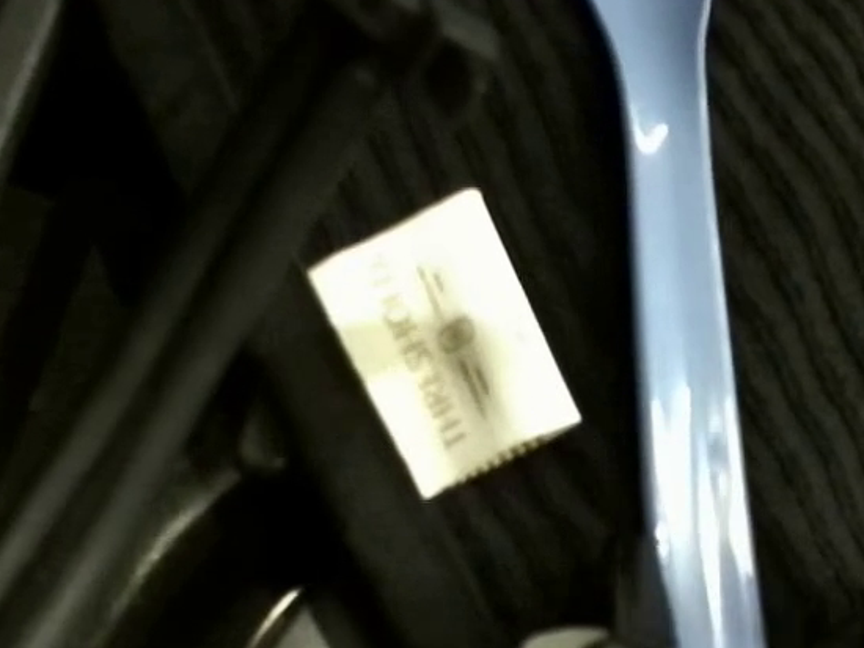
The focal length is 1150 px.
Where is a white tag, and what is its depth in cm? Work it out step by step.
Location: (418, 288)
Edges: (390, 228), (505, 461)
Apparent size = √((505 − 390)² + (461 − 228)²) = 260 px
True size ≈ 4.1 cm
Depth = focal length × true size / apparent size = 1150 × 4.1 / 260 = 18.1 cm
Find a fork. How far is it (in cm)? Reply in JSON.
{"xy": [641, 5], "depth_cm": 19.8}
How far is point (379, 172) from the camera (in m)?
0.186
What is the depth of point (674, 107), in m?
0.194
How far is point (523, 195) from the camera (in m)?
0.191
